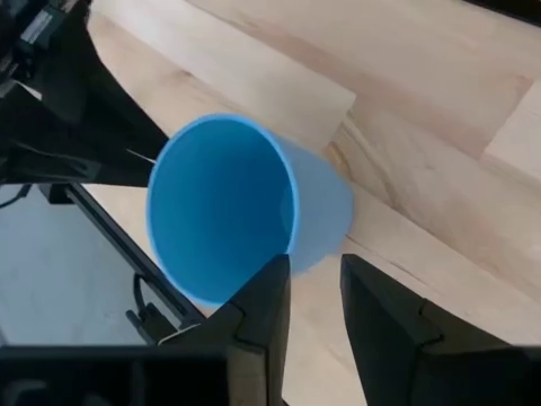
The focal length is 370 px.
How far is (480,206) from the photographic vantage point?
18.2 centimetres

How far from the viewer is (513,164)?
0.575 feet

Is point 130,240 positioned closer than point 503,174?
No

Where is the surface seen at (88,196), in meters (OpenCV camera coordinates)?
(-0.171, -0.006, 0.351)

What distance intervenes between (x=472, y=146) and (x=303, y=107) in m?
0.10

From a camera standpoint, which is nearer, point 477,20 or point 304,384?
point 477,20

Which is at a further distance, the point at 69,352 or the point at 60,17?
the point at 60,17

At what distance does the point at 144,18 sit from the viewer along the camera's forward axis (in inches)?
12.09

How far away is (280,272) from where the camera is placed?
9.0 centimetres

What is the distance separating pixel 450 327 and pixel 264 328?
33 mm

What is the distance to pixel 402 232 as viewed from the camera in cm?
20.1

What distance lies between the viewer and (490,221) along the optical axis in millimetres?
180

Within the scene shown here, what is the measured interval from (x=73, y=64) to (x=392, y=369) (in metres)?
0.17

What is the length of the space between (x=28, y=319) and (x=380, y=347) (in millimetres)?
2125

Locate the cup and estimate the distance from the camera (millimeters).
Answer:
(232,214), 198 millimeters

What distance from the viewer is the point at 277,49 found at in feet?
0.80

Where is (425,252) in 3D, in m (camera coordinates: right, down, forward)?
(0.085, 0.027, 0.195)

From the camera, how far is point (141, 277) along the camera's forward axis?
30.9 cm
